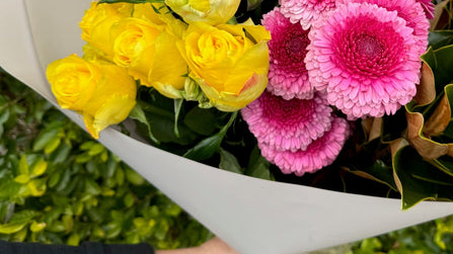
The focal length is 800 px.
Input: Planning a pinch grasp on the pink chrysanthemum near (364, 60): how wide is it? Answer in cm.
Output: My estimate is 9.1 centimetres.
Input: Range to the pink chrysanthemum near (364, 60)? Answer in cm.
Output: Looks like 61.3 centimetres.
